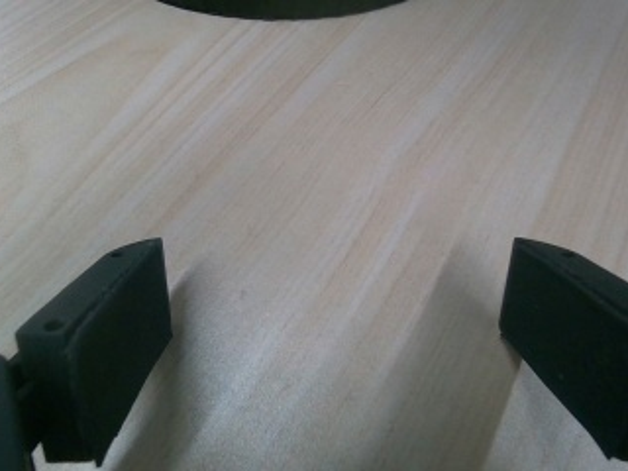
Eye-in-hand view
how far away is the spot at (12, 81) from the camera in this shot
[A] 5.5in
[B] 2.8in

A

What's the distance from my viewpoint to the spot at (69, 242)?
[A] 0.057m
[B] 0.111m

B

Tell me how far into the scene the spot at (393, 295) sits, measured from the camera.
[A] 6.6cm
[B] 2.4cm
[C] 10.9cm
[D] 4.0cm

C

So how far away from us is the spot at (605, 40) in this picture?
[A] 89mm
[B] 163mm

B

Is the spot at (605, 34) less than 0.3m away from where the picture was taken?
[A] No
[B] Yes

B

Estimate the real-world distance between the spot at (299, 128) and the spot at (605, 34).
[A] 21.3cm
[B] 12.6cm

B

